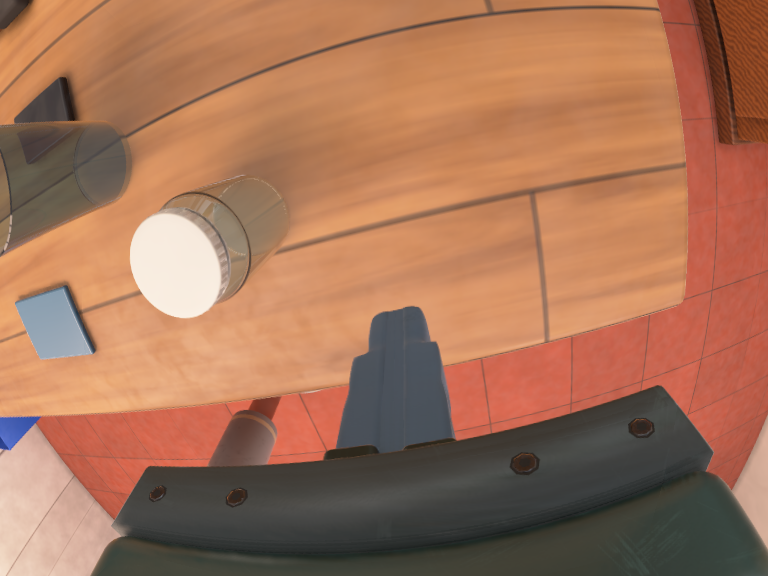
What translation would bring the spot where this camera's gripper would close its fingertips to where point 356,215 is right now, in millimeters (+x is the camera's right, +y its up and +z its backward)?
(-26, 68, -116)

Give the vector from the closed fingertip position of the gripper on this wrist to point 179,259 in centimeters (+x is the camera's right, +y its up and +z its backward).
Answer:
(-10.6, 3.1, -1.6)

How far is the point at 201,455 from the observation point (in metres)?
1.485

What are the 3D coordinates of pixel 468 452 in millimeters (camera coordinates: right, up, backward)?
(14, -27, -58)

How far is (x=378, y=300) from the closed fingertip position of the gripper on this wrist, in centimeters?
14.2

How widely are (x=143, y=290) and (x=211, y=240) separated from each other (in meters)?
0.053

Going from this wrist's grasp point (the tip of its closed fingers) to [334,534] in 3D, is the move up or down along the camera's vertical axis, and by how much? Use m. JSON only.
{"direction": "down", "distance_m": 0.020}

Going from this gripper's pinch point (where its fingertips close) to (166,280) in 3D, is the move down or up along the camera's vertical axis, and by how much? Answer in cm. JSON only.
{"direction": "up", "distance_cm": 2.1}

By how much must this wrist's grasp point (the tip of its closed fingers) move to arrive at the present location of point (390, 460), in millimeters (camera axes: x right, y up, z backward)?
(-6, -13, 90)

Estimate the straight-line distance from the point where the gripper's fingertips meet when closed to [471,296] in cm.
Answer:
14.9

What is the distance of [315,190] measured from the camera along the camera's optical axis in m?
0.262

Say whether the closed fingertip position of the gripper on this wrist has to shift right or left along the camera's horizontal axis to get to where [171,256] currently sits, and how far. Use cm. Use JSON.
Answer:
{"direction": "left", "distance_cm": 11.0}

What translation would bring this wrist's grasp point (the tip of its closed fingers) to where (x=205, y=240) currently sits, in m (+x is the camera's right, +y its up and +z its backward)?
(-0.089, 0.039, -0.012)

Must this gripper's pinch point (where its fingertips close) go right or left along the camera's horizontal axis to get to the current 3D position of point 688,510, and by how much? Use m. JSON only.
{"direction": "right", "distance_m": 0.033}

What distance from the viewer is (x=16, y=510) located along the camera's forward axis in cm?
119.9

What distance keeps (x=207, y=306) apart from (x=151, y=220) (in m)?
0.051

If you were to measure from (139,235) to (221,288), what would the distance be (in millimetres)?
51

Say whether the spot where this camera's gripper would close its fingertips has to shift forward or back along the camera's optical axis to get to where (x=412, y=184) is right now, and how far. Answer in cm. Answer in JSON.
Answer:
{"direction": "forward", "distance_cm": 10.6}

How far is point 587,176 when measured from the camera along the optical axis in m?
0.248

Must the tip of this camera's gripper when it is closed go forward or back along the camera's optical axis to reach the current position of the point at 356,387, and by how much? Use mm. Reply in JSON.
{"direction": "back", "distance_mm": 45}
